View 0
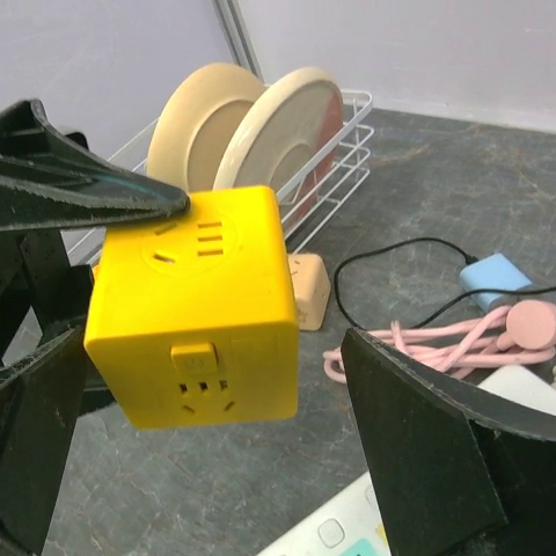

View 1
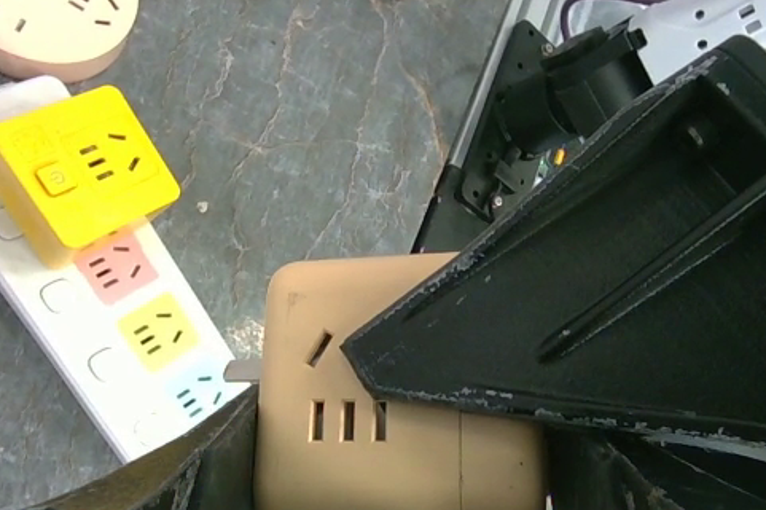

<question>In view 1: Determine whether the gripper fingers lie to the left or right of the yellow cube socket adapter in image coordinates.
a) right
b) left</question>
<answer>a)</answer>
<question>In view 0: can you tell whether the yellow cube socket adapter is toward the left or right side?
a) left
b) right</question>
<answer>a)</answer>
